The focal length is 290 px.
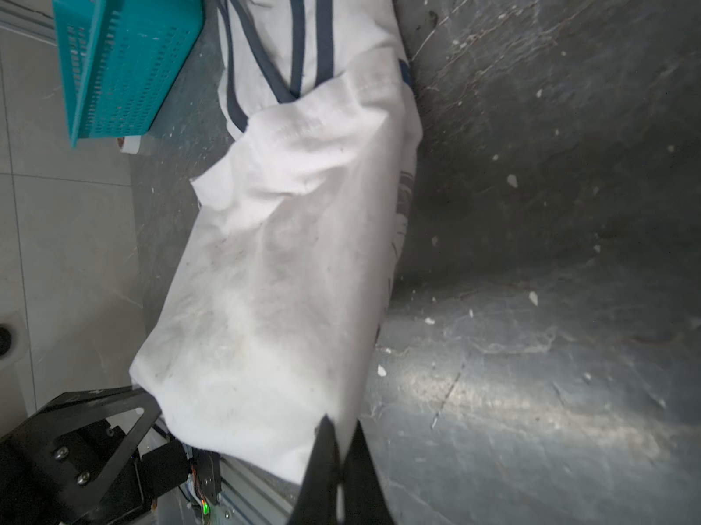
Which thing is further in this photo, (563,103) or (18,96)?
(18,96)

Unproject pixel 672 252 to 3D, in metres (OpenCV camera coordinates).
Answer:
(0.126, -0.004, 0.118)

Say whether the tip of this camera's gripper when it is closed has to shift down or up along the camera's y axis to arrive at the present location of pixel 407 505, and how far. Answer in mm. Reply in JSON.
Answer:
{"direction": "down", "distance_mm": 109}

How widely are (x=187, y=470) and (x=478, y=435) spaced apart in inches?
18.86

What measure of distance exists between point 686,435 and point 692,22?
0.146 m

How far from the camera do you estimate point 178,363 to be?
17.8cm

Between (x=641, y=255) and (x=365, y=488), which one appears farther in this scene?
(x=641, y=255)

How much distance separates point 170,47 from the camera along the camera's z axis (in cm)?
35.4

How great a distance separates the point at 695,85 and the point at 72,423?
0.348 m

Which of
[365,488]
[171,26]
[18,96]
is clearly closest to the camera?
[365,488]

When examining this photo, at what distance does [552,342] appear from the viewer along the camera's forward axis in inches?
5.72

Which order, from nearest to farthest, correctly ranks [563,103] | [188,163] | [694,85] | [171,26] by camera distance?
[694,85] → [563,103] → [171,26] → [188,163]

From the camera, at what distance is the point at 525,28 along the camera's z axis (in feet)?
0.469

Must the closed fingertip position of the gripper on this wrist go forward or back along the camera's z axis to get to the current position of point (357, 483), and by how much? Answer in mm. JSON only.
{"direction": "back", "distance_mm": 29}

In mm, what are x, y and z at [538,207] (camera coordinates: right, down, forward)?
(91, -25, 145)

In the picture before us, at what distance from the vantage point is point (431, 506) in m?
0.195

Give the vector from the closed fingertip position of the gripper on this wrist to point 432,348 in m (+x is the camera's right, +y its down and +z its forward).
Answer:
(0.054, 0.001, 0.092)

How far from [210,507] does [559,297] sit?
0.550m

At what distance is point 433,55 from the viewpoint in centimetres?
17.3

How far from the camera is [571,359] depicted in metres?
0.141

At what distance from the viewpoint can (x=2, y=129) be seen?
548 millimetres

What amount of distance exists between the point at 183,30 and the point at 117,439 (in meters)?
0.396

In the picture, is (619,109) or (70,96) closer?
(619,109)

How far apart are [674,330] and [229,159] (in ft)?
0.955

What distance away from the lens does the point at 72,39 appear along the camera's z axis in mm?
490

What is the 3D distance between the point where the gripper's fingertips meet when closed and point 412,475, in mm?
146

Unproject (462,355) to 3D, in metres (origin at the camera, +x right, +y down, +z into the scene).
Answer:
(0.066, 0.051, 0.174)
